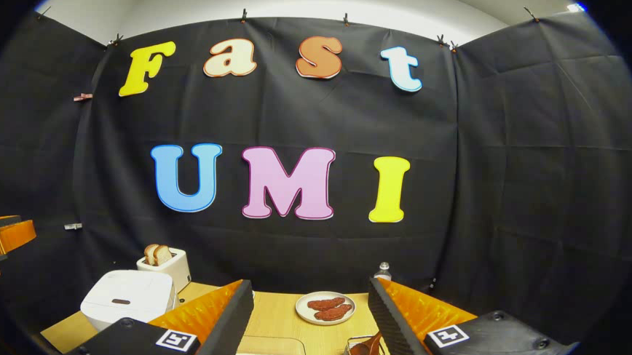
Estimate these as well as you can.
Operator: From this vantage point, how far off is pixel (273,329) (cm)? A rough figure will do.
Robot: That's 54 cm.
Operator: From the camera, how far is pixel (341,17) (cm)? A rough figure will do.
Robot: Around 101 cm.
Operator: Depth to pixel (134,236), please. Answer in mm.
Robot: About 768 mm from the camera.
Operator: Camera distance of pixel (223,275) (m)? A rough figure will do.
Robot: I'd say 0.85 m.
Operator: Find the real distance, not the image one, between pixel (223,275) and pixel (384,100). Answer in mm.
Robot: Somewhere around 1112 mm.
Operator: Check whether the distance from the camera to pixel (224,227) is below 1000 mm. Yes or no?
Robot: yes
